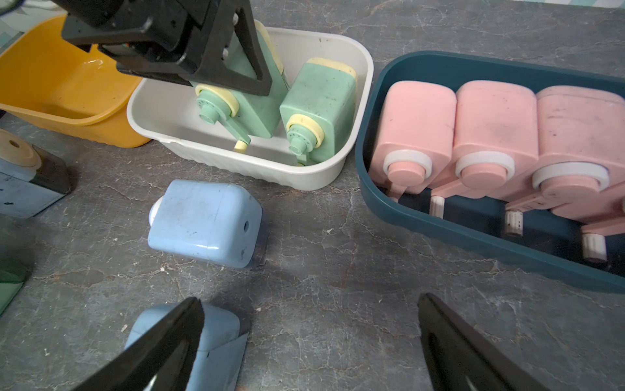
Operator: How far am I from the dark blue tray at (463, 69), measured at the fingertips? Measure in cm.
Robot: Looks like 25.6 centimeters.
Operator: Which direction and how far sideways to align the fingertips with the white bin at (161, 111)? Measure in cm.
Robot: Estimate: 18.2 centimeters left.
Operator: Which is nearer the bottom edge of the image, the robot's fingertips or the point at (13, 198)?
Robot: The robot's fingertips are closer to the bottom edge than the point at (13, 198).
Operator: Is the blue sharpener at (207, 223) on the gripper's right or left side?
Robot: That's left.
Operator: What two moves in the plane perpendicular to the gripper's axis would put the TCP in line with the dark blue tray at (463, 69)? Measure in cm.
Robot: The gripper should go 15.4 centimeters right and 9.0 centimeters up.
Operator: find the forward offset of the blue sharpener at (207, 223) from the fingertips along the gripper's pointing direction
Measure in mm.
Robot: Close to 65 millimeters.
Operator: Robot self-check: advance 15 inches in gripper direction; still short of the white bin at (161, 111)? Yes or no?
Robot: no
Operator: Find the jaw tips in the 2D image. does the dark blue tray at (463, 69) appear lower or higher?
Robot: In the 2D image, the dark blue tray at (463, 69) appears higher than the jaw tips.
